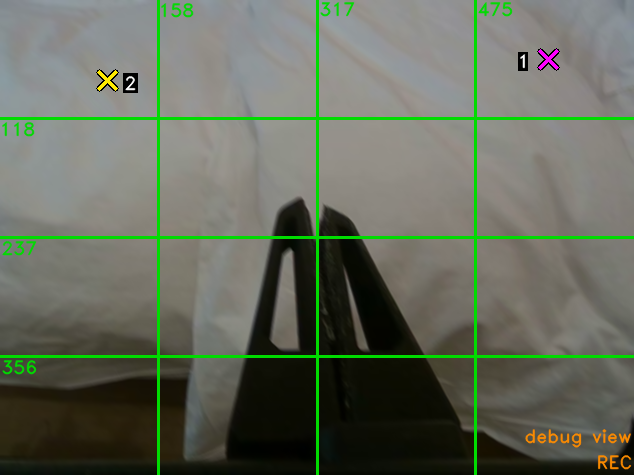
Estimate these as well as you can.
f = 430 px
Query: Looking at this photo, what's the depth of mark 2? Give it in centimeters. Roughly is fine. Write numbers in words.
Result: forty-two centimetres
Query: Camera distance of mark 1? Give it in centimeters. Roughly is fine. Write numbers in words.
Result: forty-two centimetres
